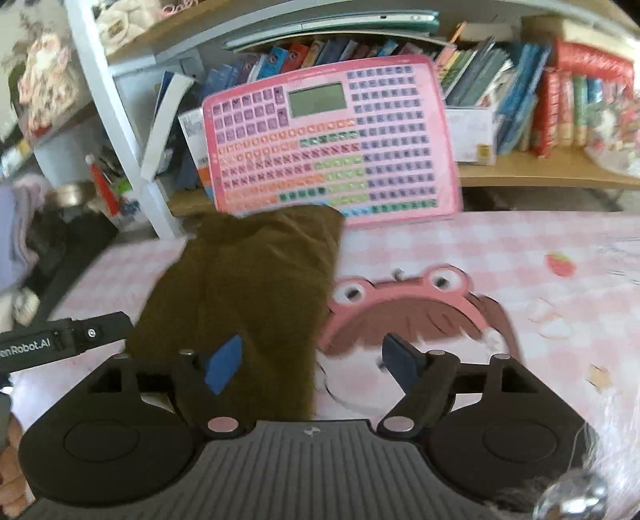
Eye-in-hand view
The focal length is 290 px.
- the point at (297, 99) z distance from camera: 332 mm.
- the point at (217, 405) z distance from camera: 63 mm.
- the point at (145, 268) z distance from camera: 421 mm.
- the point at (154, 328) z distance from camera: 219 mm.
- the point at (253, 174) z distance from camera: 365 mm.
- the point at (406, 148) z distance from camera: 324 mm.
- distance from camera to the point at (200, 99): 386 mm.
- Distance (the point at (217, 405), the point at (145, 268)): 430 mm.
